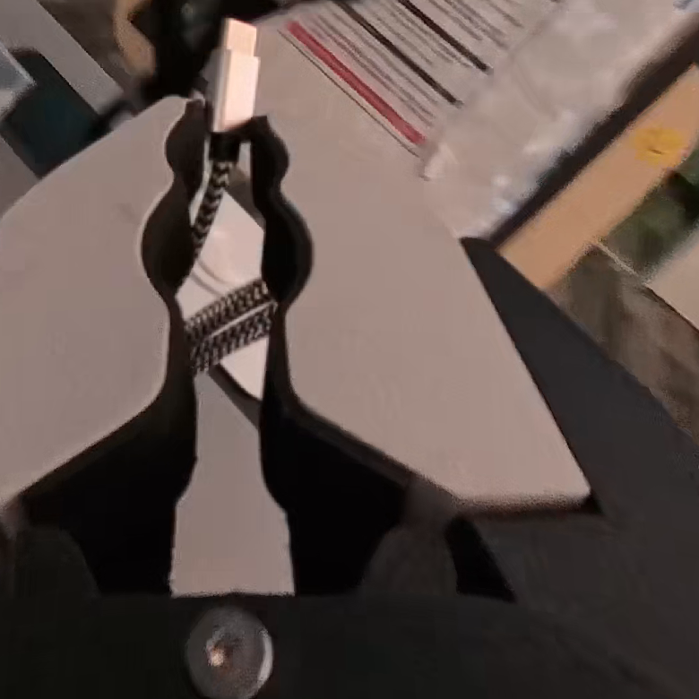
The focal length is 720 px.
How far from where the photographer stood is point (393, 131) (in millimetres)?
438

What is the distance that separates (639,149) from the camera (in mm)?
424

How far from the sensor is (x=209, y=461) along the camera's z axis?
0.473 meters

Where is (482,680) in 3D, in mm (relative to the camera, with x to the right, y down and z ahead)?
(8, 21, 59)

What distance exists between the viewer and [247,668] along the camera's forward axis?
0.194 feet

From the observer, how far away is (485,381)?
8.2 cm

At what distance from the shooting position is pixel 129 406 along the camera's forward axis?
7.4 cm

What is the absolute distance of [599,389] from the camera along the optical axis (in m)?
0.083

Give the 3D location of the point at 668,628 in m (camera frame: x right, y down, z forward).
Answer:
(0.023, 0.019, 0.067)

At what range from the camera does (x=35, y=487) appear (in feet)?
0.220

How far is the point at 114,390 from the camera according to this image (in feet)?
0.246
